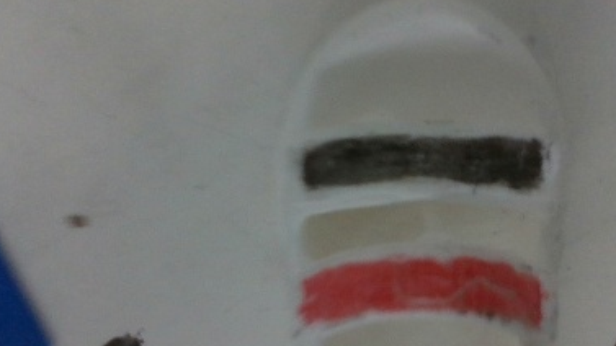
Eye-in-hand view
Could you figure out which of pixel x=227, y=343 and the white shoe @ x=422, y=226 is farther away?

Pixel x=227, y=343

Could you figure out which of pixel x=489, y=49 and pixel x=258, y=234 is farther away?

Pixel x=258, y=234

Could you figure out which of pixel x=428, y=266 and pixel x=327, y=18 is farther away?

Pixel x=327, y=18

Camera distance of pixel x=316, y=67 (cm)?

15.8 cm

Judge whether pixel x=291, y=248 lies more than 40 cm away from the camera. Write 1 for yes and 0 for no.

0

How far apart, point to point, are pixel x=291, y=248 and pixel x=258, y=234 (cm)?

1.5 cm

